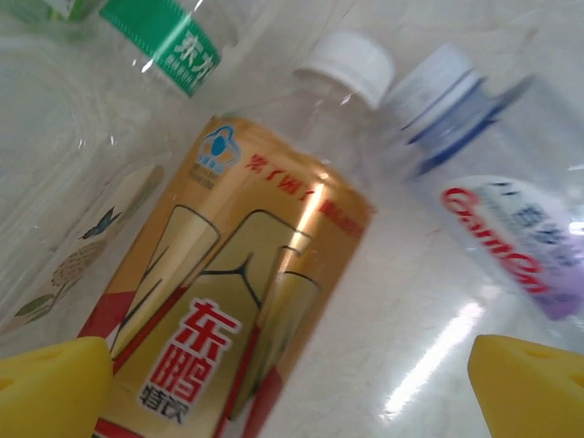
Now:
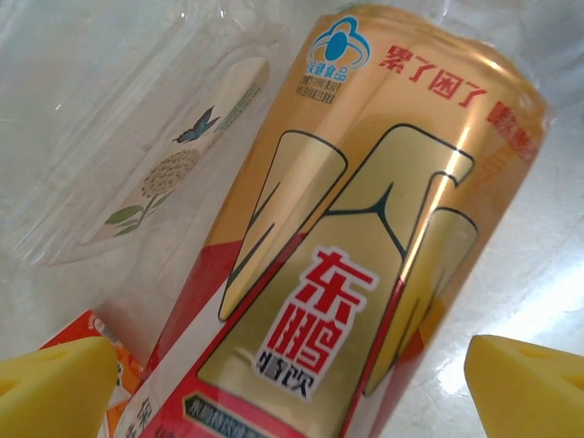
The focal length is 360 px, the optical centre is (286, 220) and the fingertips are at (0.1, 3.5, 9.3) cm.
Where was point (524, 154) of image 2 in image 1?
[351, 231]
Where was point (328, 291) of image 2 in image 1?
[201, 334]
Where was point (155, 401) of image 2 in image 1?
out of view
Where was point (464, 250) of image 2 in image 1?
[308, 303]
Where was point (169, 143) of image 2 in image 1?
[75, 241]
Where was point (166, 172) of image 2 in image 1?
[74, 263]
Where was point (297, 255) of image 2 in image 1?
[178, 305]
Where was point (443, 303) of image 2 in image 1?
[296, 344]
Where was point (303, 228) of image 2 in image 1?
[184, 283]
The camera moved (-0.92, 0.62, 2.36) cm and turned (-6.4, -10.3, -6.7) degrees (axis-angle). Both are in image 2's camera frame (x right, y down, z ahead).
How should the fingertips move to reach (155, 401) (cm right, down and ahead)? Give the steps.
Match in image 1: out of view, so can't triangulate
Depth by eye ~ 8.7 cm
Right of the camera = (x - centre x) * depth / focal length = (155 - 286) * 8.7 / 360 = -3.2 cm
Down from the camera = (y - centre y) * depth / focal length = (401 - 220) * 8.7 / 360 = 4.4 cm
Offset = (right, down, depth) - fingertips = (-3.2, 4.4, 8.7) - (0.1, 3.5, 9.3) = (-3.3, 0.9, -0.6) cm
Would closing now pinch that exact spot? maybe
